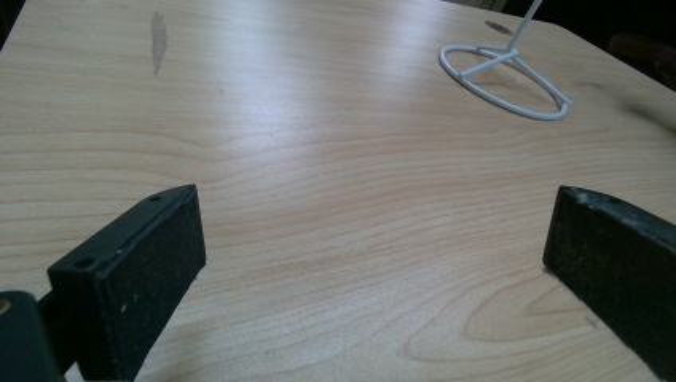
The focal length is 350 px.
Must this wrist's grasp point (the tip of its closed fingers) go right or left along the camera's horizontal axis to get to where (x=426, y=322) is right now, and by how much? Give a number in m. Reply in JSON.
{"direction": "right", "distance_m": 0.026}

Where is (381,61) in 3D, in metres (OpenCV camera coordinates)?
(0.041, -0.118, 0.313)

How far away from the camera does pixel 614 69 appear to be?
520mm

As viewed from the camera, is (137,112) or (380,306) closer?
(380,306)

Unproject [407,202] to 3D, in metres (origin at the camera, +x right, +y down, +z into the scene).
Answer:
(0.039, 0.007, 0.188)

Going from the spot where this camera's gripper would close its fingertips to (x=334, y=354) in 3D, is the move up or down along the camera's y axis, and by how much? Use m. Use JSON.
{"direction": "down", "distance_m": 0.052}

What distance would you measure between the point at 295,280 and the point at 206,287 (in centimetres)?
3.4

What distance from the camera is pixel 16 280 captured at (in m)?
0.114

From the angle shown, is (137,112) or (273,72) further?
(273,72)

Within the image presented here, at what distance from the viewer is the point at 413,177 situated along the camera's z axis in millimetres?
206

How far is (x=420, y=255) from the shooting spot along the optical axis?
0.540ft

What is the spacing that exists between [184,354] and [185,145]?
4.11 inches

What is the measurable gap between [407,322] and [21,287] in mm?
135

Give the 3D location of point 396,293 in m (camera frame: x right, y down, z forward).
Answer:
(0.025, 0.044, 0.146)

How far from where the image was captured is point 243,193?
0.164m

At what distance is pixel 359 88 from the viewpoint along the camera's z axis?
0.266 meters

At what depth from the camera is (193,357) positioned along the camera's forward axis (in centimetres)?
11.1

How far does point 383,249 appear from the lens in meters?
0.162

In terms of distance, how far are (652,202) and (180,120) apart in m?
0.336

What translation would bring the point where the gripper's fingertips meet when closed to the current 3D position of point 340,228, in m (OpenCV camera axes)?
(-0.009, 0.011, 0.052)

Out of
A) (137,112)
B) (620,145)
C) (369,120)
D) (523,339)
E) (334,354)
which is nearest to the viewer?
(334,354)

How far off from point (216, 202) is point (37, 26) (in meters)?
0.182

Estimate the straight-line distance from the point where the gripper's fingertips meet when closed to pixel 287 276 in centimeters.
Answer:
5.0

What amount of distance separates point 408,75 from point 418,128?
0.082 m

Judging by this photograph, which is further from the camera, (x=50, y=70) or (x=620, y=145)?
(x=620, y=145)

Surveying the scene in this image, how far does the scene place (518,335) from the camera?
5.78 inches

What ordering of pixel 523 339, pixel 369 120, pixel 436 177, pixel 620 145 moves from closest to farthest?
pixel 523 339 < pixel 436 177 < pixel 369 120 < pixel 620 145
